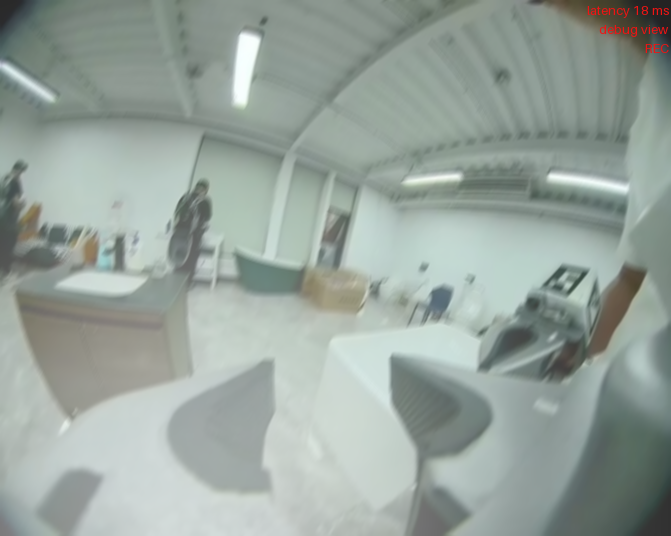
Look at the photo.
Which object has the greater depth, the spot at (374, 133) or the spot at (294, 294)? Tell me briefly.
It's the spot at (294, 294).
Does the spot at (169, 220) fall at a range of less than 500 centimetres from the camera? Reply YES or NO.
YES.
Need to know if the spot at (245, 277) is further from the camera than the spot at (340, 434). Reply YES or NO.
YES.
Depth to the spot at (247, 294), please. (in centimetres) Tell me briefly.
Looks like 270 centimetres.
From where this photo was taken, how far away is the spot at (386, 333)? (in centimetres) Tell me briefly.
That's 118 centimetres.
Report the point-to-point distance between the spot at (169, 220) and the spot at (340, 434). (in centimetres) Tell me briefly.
Somewhere around 367 centimetres.
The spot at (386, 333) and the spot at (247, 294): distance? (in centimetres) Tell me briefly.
About 233 centimetres, straight-line.
